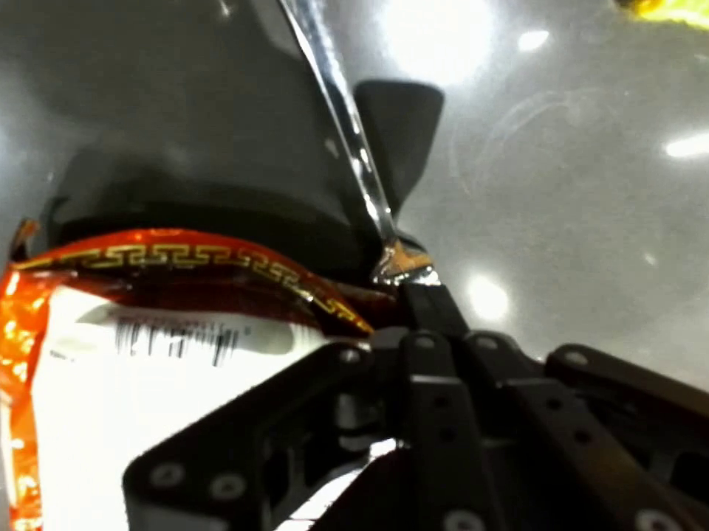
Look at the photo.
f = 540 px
front-most of the spot at pixel (696, 127), the spot at pixel (83, 327):
The spot at pixel (83, 327)
point-to-point distance the fork seen at (352, 133)–the desk seen at (136, 133):
6.3 centimetres
distance from camera to the spot at pixel (628, 177):
19.4 centimetres
sensor-to-spot at pixel (63, 352) distance:
15.0 centimetres
